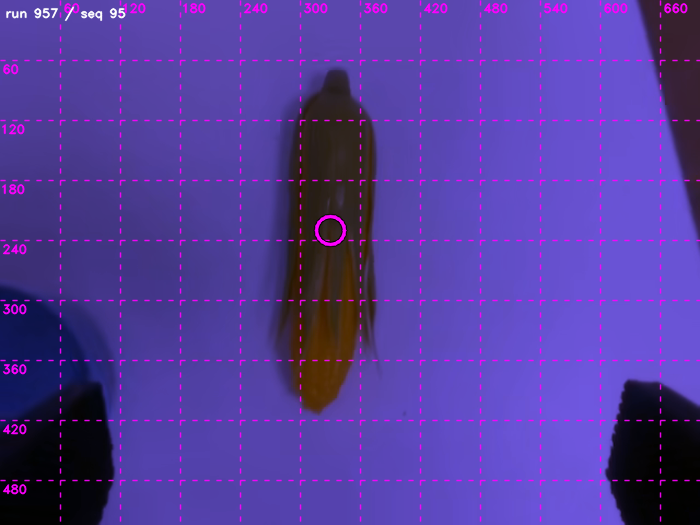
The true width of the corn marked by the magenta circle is 5 cm.
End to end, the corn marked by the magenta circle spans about 20 cm.
